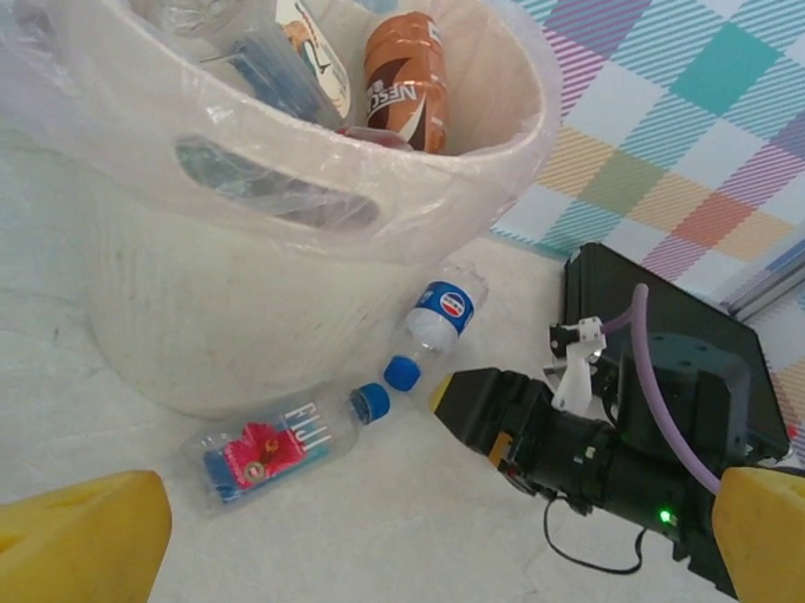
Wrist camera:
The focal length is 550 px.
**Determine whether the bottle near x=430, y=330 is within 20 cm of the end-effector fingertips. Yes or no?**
no

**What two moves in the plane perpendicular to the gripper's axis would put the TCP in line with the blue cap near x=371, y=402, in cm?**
left by 5.3, then down by 20.3

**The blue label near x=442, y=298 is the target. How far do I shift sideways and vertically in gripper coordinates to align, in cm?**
right by 0.6, then down by 16.7

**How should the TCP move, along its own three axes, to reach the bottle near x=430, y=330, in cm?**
left by 0.5, then down by 18.5, then forward by 38.0

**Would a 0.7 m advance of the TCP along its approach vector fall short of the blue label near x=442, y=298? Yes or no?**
no

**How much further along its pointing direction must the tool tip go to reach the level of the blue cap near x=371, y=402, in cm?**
29.4

